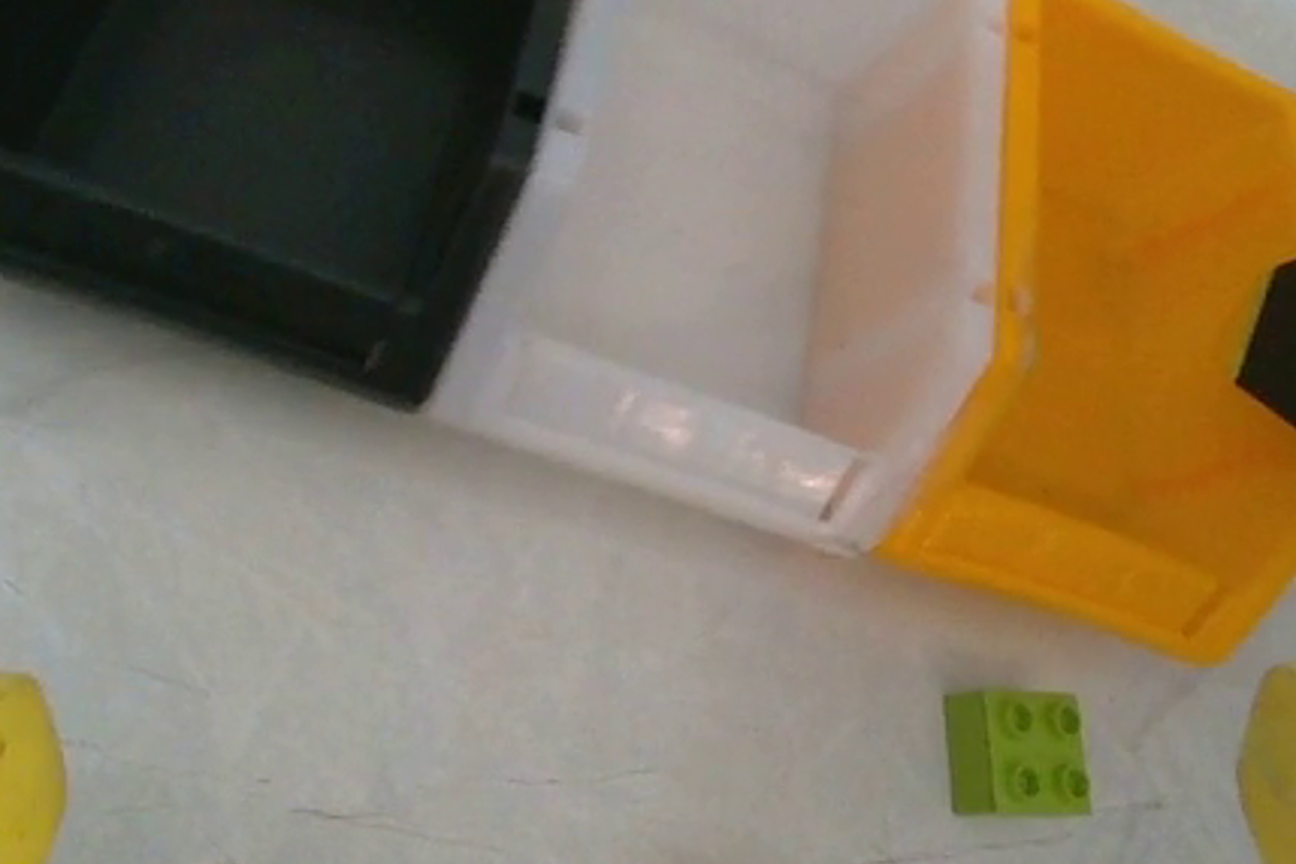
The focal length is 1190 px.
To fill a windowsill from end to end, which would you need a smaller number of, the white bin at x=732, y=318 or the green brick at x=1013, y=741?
the white bin
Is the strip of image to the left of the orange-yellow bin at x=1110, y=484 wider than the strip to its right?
yes
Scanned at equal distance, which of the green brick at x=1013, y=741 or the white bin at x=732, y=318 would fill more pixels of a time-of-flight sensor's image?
the white bin
